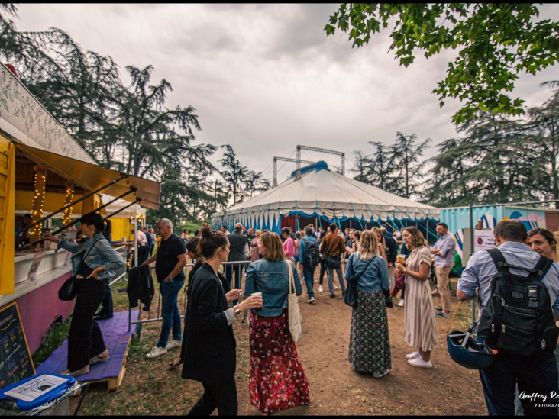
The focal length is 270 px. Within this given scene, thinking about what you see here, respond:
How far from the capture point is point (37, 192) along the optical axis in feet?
14.2

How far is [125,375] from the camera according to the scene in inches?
143

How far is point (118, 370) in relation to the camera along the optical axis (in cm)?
333

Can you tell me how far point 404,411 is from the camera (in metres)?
3.05

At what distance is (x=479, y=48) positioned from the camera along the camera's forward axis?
4003 millimetres

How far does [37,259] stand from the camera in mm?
3694

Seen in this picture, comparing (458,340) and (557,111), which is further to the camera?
(557,111)

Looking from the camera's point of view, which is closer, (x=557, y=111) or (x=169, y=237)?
(x=169, y=237)

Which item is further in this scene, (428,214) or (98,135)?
(428,214)

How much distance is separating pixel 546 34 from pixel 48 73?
1740 cm

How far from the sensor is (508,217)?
402 inches

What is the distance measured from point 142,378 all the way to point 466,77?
6326mm

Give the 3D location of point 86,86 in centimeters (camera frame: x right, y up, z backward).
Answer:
(-1018, 648, -1412)

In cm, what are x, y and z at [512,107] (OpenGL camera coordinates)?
(374, 163, -438)

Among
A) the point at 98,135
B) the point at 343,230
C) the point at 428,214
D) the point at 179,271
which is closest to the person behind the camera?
the point at 179,271

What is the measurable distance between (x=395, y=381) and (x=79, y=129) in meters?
17.3

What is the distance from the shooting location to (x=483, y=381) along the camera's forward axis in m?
2.28

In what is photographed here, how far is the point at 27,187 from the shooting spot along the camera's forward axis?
6.02 meters

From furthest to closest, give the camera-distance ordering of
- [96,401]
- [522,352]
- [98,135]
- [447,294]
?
1. [98,135]
2. [447,294]
3. [96,401]
4. [522,352]

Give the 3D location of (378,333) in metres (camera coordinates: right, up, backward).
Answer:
(1.31, -1.65, -3.61)

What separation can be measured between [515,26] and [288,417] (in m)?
5.75

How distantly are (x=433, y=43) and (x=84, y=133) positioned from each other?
51.3ft

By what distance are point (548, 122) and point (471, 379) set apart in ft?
75.5
